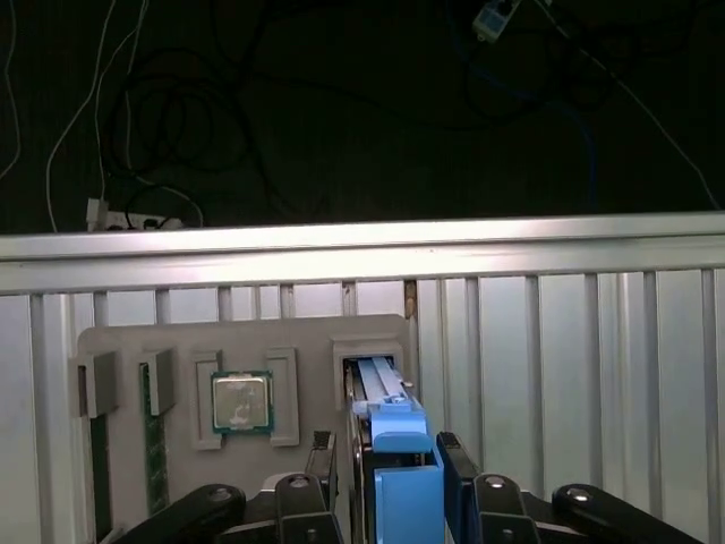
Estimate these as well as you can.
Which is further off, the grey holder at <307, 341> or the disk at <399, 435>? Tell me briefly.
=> the grey holder
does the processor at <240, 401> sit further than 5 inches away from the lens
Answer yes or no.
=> Yes
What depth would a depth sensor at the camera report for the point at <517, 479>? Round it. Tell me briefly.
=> Looks like 12 inches.
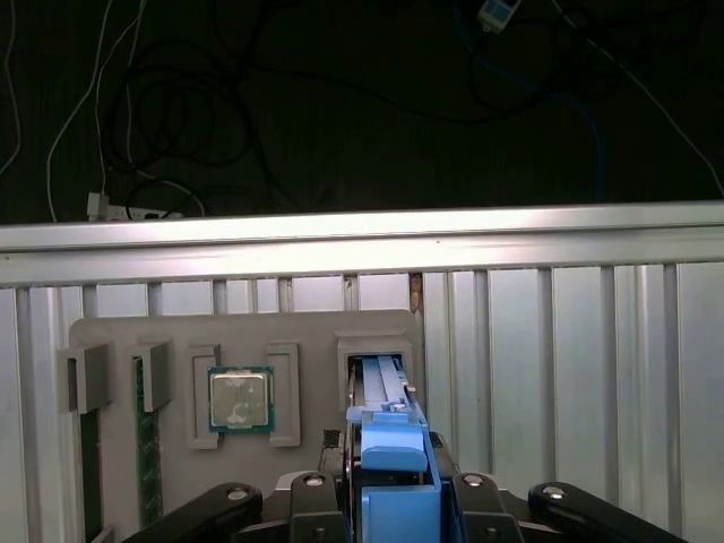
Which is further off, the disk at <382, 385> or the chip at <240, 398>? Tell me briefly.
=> the chip
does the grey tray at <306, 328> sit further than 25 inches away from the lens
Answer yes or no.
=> No
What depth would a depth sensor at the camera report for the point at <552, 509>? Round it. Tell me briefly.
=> Looks like 4 inches.
